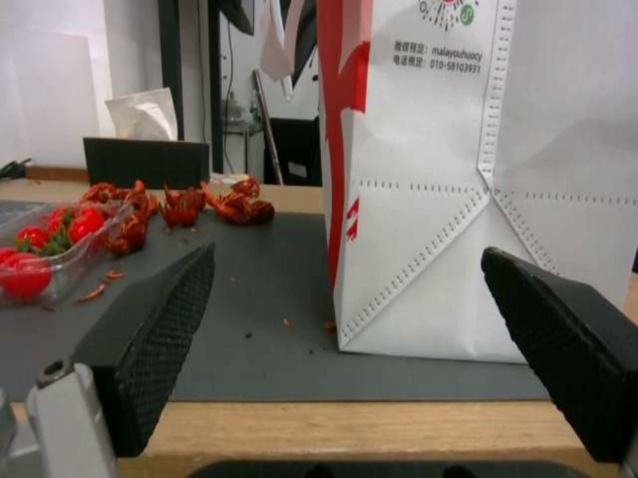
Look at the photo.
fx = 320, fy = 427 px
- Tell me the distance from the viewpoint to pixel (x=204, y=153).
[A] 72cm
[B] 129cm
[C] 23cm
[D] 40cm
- [A]
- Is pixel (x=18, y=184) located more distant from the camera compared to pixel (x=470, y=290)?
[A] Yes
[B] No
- [A]
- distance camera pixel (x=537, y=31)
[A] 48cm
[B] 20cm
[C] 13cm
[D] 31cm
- [B]
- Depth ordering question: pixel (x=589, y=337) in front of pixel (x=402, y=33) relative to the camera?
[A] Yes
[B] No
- [A]
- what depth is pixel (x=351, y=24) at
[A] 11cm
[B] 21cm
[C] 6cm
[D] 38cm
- [B]
